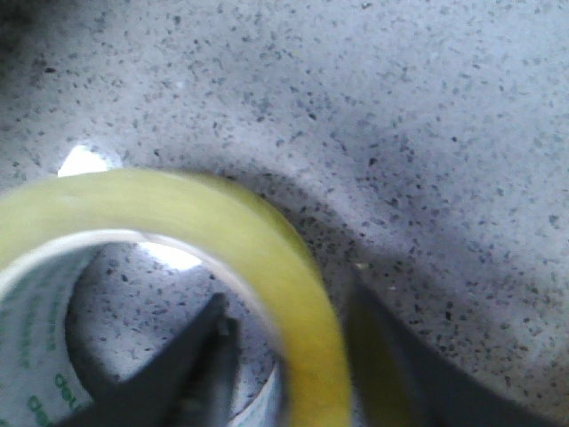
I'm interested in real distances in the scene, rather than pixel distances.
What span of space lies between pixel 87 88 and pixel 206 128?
0.043 m

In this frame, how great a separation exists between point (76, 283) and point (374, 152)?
0.115 metres

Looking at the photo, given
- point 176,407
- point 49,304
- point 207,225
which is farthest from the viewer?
point 49,304

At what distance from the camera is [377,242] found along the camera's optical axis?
0.157 meters

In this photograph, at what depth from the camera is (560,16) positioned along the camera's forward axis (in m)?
0.155

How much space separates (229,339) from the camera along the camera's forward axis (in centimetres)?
10.8

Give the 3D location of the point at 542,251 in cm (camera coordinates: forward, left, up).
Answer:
(15.9, -9.4, -1.7)

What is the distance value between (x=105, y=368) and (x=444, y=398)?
129mm

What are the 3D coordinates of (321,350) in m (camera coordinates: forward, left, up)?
(0.109, -0.010, -0.036)

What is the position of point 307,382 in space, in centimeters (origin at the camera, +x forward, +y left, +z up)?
(10.9, -0.6, -4.4)

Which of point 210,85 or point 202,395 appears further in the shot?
point 210,85

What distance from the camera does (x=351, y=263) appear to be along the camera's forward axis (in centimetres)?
15.7

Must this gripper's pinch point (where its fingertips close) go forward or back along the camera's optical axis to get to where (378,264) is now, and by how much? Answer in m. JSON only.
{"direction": "forward", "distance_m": 0.041}

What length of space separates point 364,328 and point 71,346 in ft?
0.367

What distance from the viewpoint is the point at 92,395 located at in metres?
0.157

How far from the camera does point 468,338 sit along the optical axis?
159mm

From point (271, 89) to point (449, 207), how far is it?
76 mm

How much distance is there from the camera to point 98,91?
0.501 ft

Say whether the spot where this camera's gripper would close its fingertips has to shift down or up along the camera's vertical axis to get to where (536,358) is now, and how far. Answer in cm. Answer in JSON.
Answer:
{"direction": "down", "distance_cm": 2.4}

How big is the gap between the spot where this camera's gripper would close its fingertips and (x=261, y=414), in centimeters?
5.2

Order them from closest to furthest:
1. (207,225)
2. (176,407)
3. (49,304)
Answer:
(176,407)
(207,225)
(49,304)

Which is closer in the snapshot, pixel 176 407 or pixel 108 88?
pixel 176 407

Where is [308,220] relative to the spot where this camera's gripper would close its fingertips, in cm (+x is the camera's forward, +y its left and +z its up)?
(4.0, -0.6, 2.6)

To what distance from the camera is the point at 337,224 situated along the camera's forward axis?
157 mm

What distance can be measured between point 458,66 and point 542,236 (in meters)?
0.068

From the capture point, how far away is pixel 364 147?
156 mm

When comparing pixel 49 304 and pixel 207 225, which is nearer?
pixel 207 225
